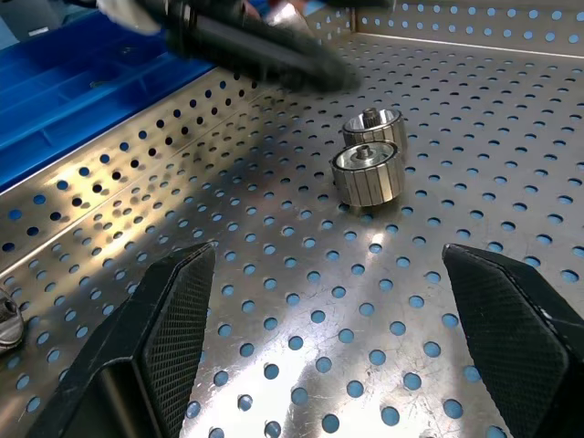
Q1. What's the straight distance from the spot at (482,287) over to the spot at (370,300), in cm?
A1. 7.6

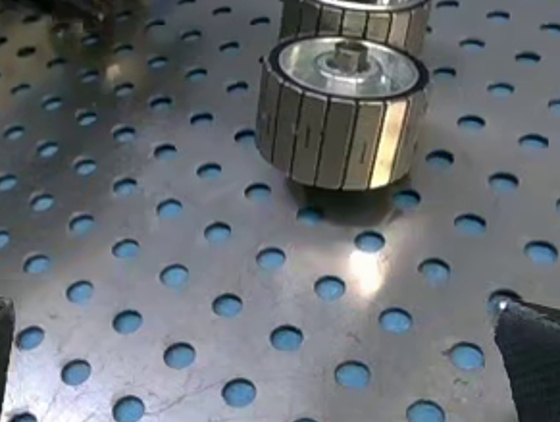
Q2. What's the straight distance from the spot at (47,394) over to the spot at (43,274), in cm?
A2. 3.3

